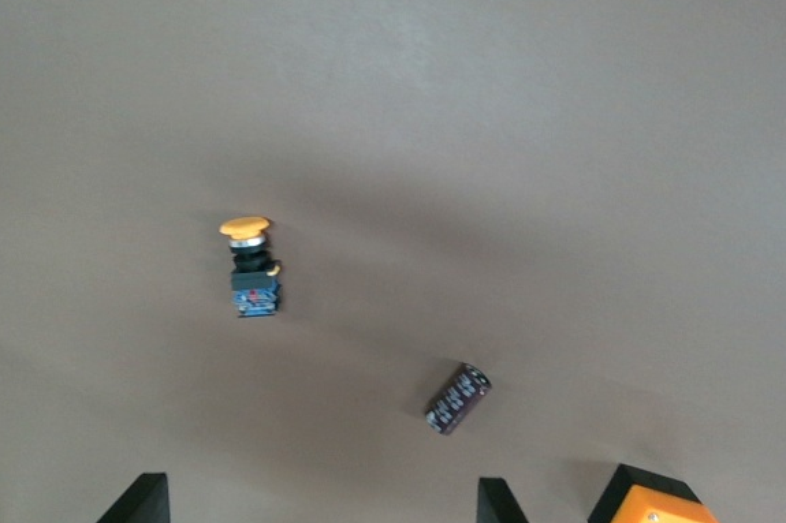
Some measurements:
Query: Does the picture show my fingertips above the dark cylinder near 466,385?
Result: No.
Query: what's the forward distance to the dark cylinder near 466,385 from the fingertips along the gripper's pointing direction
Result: 294 mm.
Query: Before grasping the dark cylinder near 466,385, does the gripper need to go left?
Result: No.
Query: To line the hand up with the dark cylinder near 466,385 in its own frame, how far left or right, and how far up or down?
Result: Right by 104 mm, down by 51 mm.
